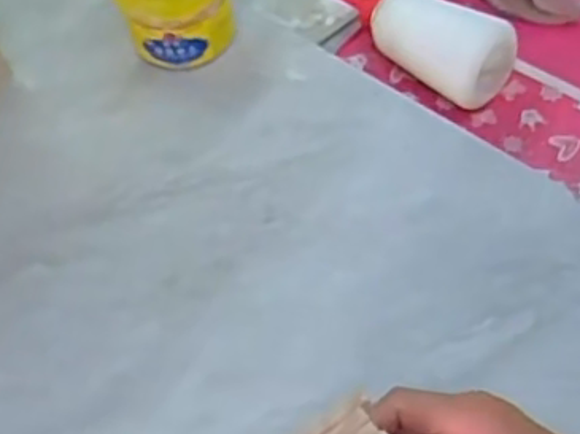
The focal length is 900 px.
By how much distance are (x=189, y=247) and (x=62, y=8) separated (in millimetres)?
235

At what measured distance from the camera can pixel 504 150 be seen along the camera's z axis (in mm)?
617

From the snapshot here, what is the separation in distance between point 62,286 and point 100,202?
0.212ft

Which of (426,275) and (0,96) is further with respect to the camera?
(0,96)

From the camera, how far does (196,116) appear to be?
0.635 m

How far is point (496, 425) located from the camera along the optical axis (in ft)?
1.453

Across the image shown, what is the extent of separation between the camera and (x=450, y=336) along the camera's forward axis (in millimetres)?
542

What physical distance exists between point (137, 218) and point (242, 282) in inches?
3.38

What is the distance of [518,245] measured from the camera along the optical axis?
1.873ft

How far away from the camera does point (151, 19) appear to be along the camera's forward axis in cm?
61.8

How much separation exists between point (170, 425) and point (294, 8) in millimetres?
351

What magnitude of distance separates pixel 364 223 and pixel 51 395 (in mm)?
217

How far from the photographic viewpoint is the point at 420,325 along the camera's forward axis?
0.548 m

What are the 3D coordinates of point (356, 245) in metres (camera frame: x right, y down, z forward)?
(0.043, 0.018, 0.576)

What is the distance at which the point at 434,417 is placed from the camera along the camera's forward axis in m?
0.446

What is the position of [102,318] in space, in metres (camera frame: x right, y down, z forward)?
(-0.114, 0.063, 0.566)

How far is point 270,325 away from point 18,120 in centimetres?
24.5

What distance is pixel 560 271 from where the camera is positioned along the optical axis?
0.556 m

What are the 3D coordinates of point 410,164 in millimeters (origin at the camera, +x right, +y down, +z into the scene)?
(83, -36, 608)
